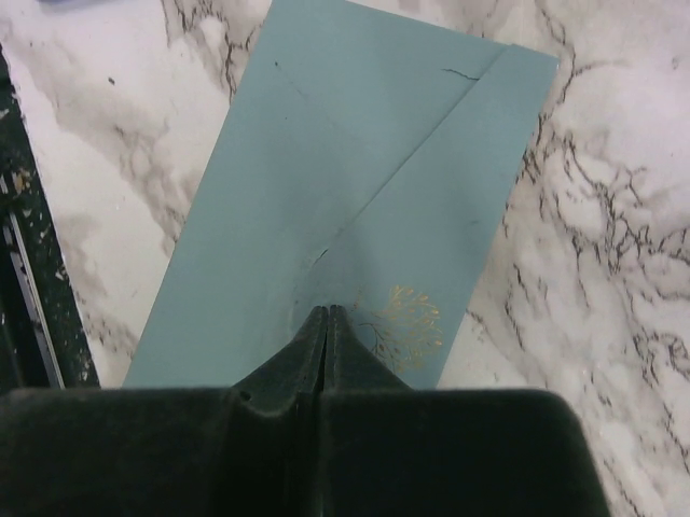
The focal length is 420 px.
**Question:** Hey, which is nearer the camera, point (x=50, y=267) or point (x=371, y=100)?
**Answer:** point (x=371, y=100)

**Question:** Is point (x=659, y=463) at less than 4 in from the camera? (Y/N)
**Answer:** N

**Question:** Give me the range from the camera to point (x=30, y=30).
**Answer:** about 7.0 in

**Question:** Compute the norm of the vector from point (x=661, y=129) to point (x=30, y=30).
**Answer:** about 9.9 in

**Question:** Give me the range from the camera to point (x=661, y=129).
**Answer:** about 5.7 in

**Question:** How far off is point (x=151, y=364) from whoever took this picture?
**Answer:** about 6.4 in

**Question:** Estimate the camera's range to point (x=386, y=150).
**Answer:** about 6.1 in

